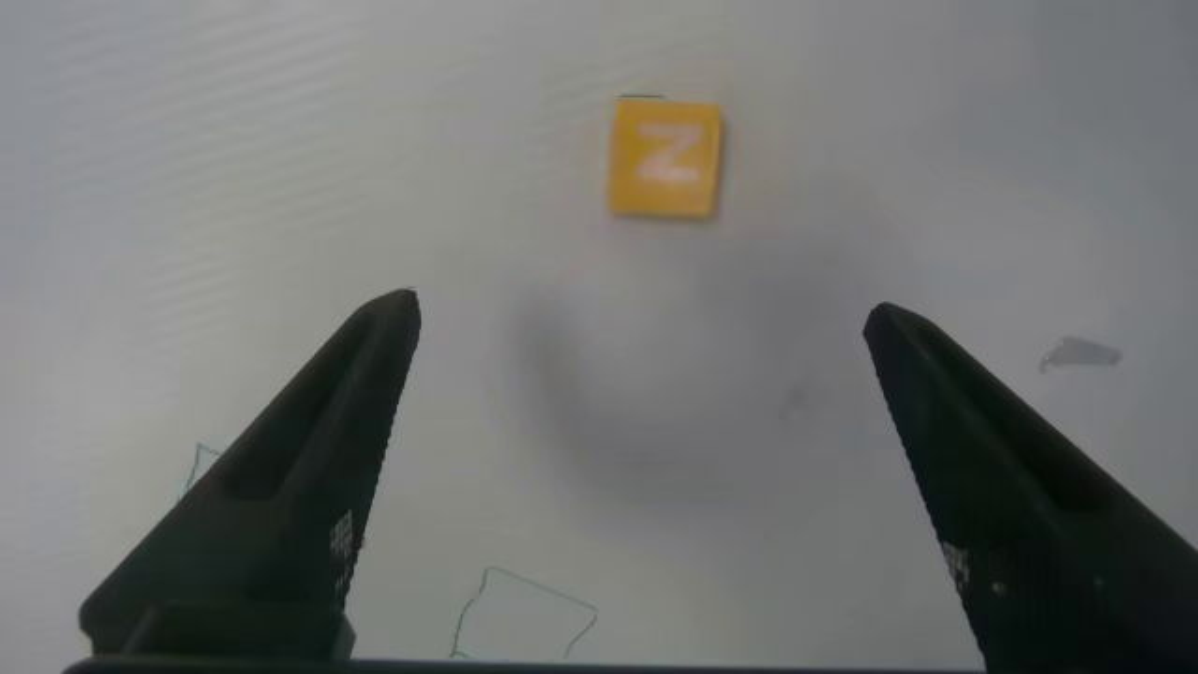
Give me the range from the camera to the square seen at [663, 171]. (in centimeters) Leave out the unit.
16.8
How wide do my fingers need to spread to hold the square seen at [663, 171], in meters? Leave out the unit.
0.029
